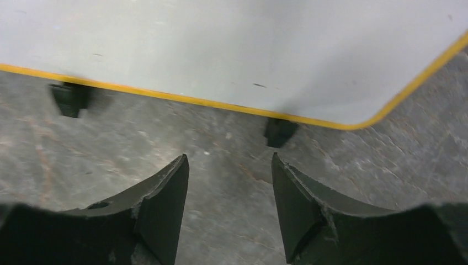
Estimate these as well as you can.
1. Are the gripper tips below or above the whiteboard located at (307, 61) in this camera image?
below
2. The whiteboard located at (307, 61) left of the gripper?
no
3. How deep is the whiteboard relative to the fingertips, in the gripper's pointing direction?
about 42 millimeters
